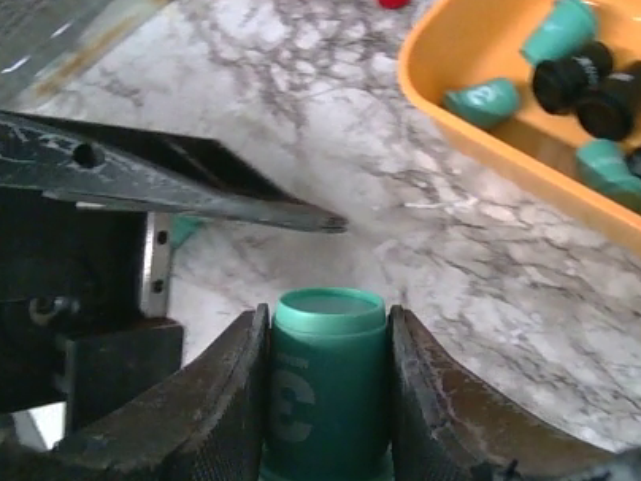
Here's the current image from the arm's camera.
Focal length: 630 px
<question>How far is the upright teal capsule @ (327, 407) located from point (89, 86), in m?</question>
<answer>0.598</answer>
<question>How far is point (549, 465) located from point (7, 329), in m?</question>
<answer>0.205</answer>
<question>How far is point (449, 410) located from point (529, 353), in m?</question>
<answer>0.264</answer>
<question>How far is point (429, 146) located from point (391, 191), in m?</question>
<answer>0.040</answer>
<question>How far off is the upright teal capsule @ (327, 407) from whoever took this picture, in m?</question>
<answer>0.122</answer>
